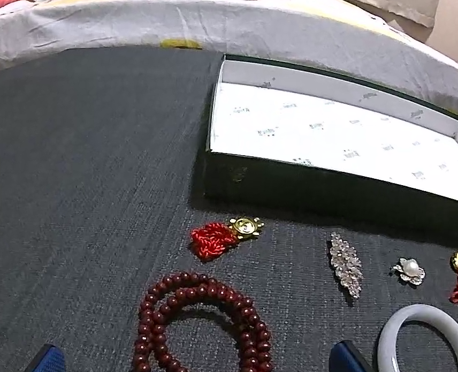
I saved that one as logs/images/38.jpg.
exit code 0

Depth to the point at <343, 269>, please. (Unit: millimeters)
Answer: 172mm from the camera.
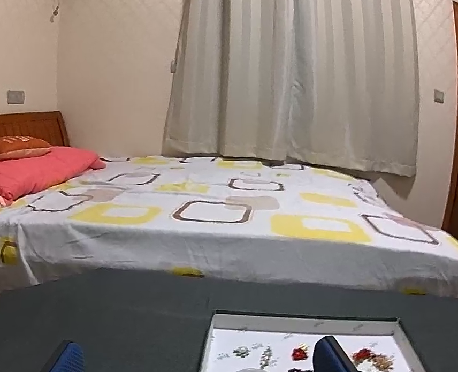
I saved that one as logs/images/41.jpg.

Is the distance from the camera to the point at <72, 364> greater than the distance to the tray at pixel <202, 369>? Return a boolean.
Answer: false
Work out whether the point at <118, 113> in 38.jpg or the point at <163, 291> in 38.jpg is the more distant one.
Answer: The farther one is the point at <118, 113> in 38.jpg.
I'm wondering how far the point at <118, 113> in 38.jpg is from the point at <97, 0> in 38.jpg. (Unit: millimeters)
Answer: Roughly 463mm.
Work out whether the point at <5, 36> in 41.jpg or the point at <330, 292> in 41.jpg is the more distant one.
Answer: It would be the point at <5, 36> in 41.jpg.
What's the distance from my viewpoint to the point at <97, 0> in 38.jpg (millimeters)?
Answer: Somewhere near 576mm.
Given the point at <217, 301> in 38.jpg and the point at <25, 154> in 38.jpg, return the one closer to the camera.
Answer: The point at <217, 301> in 38.jpg is closer to the camera.
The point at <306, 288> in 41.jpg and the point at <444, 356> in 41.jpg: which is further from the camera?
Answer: the point at <306, 288> in 41.jpg
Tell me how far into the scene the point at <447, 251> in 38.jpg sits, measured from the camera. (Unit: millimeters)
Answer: Close to 205mm.
